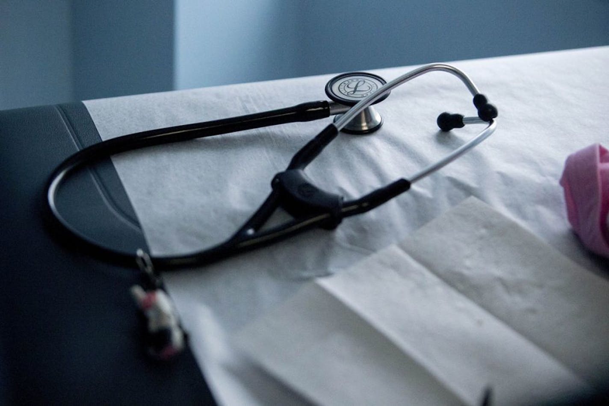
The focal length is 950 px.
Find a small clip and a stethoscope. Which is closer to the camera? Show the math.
Small clip: pixel (158, 313), depth ≈ 59.4 cm
Stethoscope: pixel (284, 182), depth ≈ 71.6 cm
Comparison: 59.4 < 71.6
Closer to the camera: small clip
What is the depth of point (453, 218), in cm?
71.4
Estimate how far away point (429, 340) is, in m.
0.612
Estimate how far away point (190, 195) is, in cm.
73.2
